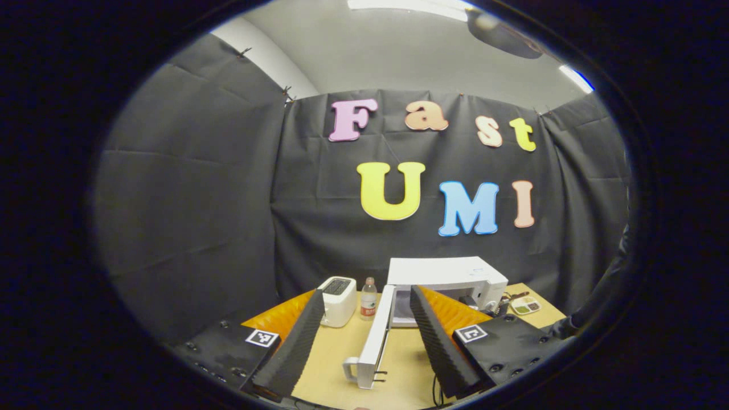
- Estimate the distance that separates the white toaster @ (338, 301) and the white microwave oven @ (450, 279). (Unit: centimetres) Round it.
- about 39 cm
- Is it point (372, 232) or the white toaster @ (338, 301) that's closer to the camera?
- the white toaster @ (338, 301)
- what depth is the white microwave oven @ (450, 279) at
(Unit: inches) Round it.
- about 20 in
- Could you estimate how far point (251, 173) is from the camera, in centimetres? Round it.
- about 77 cm
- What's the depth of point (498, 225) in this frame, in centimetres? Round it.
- about 81 cm
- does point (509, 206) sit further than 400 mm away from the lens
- yes
